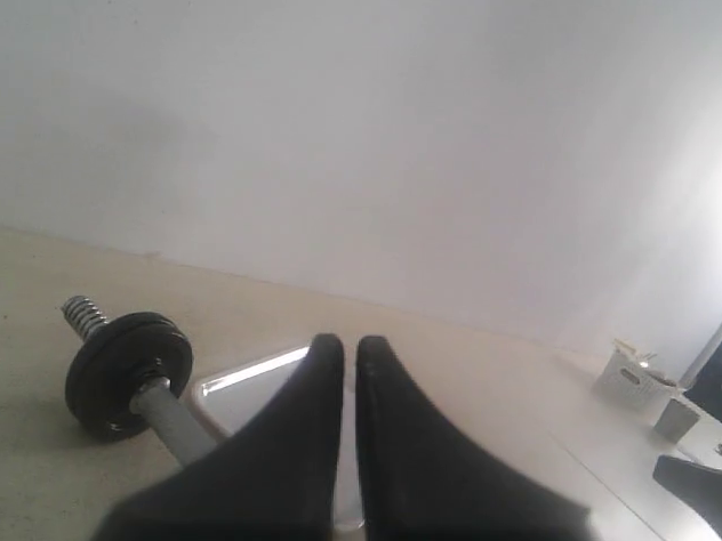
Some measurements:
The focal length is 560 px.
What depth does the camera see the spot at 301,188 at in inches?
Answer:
32
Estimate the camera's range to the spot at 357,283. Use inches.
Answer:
39
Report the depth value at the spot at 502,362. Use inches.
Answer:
47
